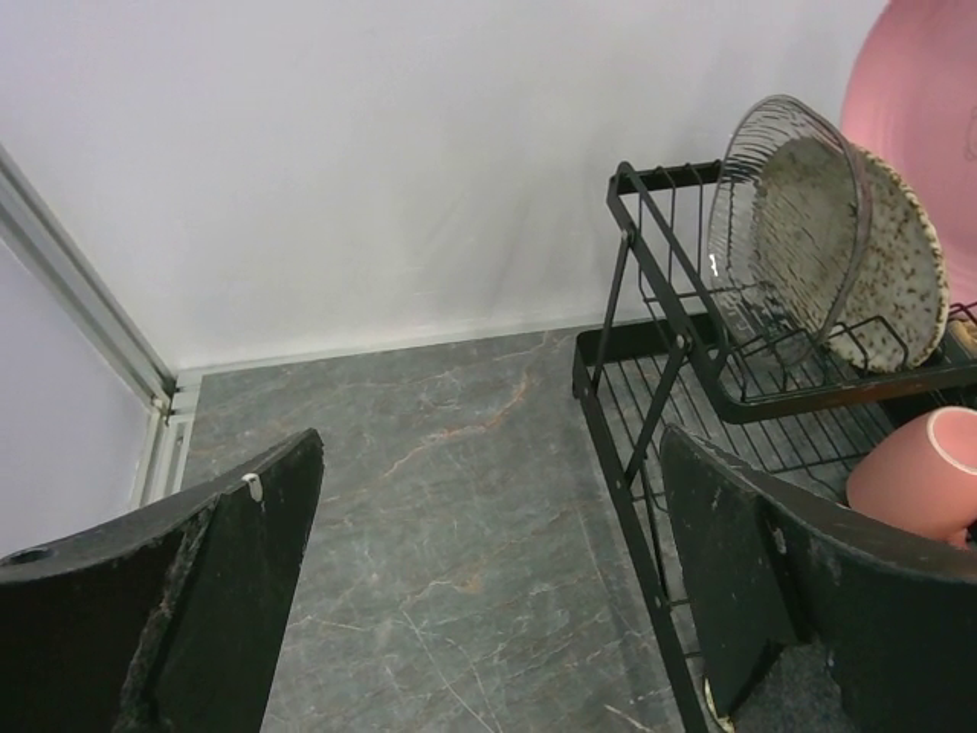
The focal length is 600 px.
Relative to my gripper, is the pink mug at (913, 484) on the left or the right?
Right
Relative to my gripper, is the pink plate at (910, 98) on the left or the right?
Right
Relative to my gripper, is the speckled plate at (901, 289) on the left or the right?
Right
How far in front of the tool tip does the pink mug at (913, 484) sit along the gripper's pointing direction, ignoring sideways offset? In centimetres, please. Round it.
Approximately 13 centimetres
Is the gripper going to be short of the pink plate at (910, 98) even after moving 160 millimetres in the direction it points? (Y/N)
Y
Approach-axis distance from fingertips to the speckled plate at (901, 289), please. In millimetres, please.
Approximately 146 millimetres
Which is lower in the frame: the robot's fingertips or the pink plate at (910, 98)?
The robot's fingertips
